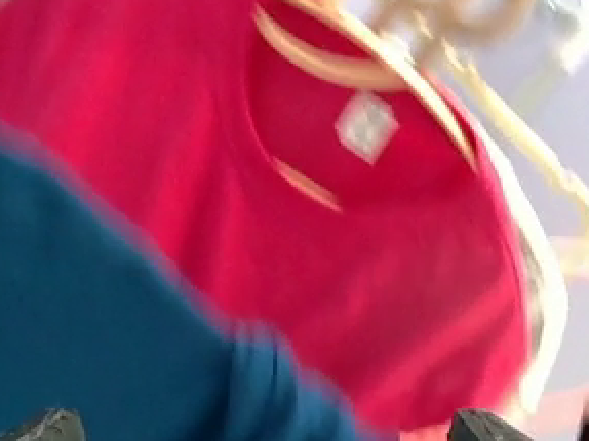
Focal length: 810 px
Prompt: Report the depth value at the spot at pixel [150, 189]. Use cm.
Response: 53.6 cm, roughly.

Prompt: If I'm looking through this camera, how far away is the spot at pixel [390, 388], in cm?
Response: Around 50.0 cm.

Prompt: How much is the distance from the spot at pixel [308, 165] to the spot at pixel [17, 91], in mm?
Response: Looks like 208 mm.

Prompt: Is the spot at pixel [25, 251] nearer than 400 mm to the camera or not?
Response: Yes

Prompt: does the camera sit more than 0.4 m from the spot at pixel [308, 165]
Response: Yes

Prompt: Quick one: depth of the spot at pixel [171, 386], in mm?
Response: Roughly 219 mm from the viewpoint.

